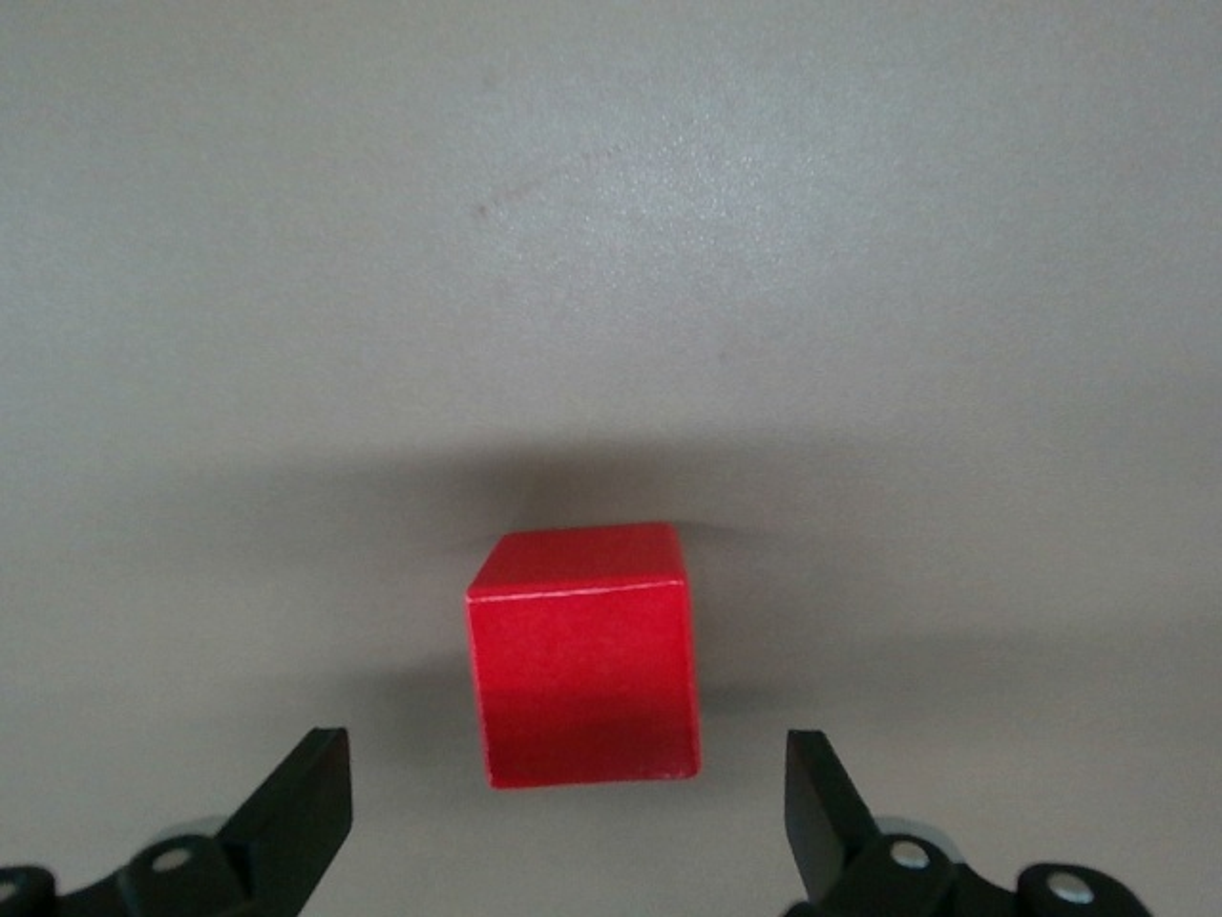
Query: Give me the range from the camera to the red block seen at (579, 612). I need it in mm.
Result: 157
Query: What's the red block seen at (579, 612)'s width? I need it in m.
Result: 0.047
